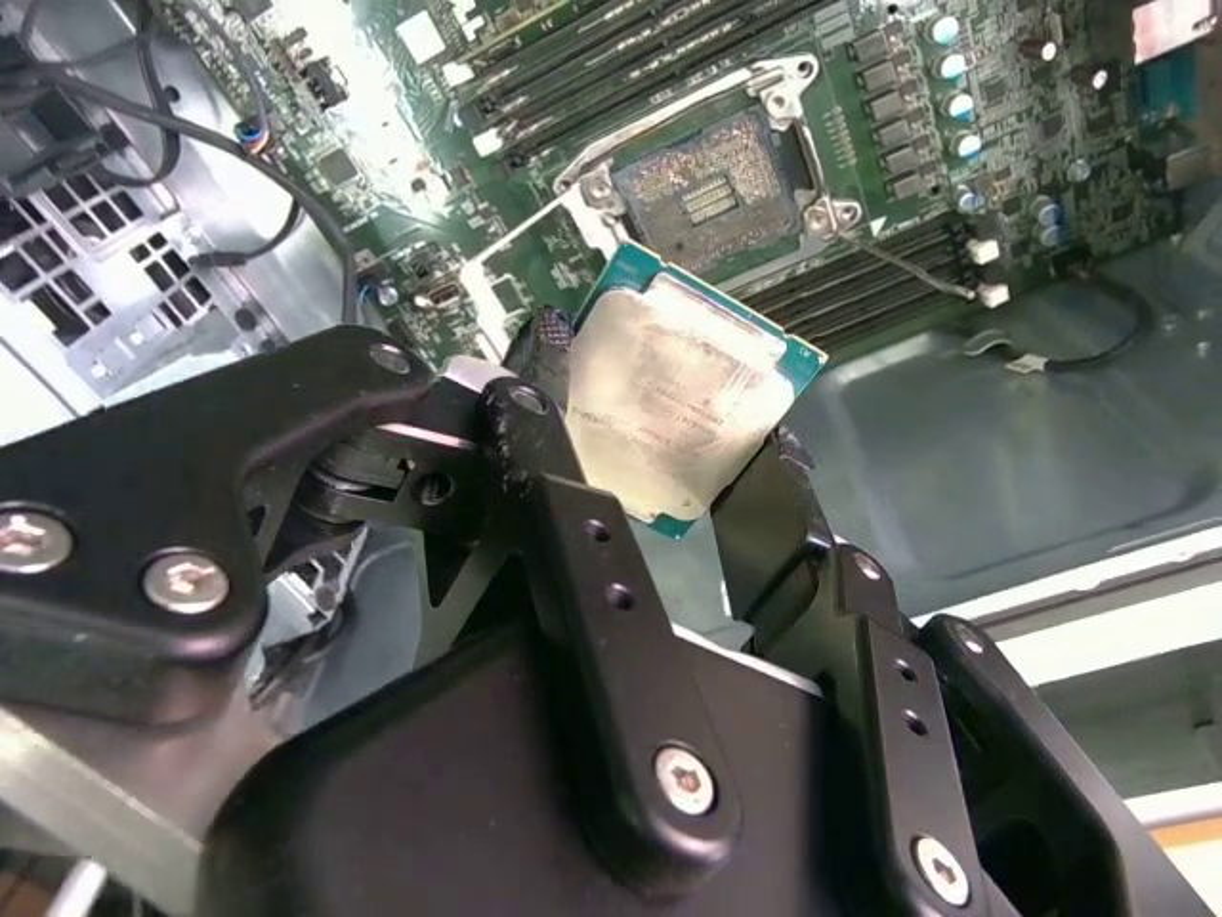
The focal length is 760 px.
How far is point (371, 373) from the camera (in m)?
0.099
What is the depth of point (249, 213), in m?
0.308
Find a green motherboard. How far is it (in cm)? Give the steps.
Pixel: (829, 157)
Edges: (302, 181), (1165, 181)
Size in pixels = 1165 - 302 = 863 px
Actual size ≈ 31.6 cm
Distance from the camera = focal length × actual size / size in pixels = 760 × 31.6 / 863 = 27.8 cm
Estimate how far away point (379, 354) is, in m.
0.104
